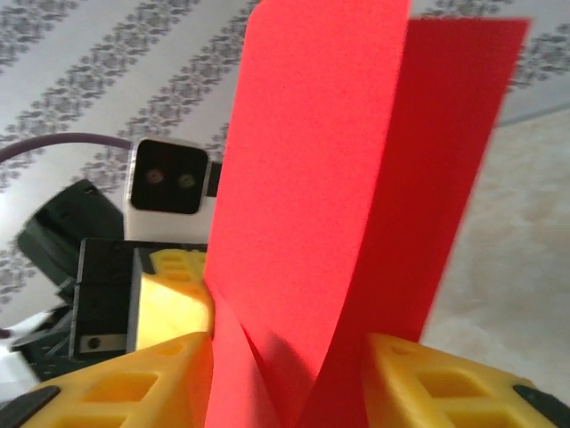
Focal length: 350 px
Which has the lower depth value, the spot at 427,331 or the spot at 89,22? the spot at 427,331
Which has the lower depth value, the spot at 346,370 or the spot at 546,205? the spot at 346,370
Which has the lower depth value, the spot at 250,279 or the spot at 368,337? the spot at 368,337
Distance of the spot at 546,205 relative to the spot at 368,337 in mm? Roughly is fine. Spell it out. four hundred forty-six millimetres
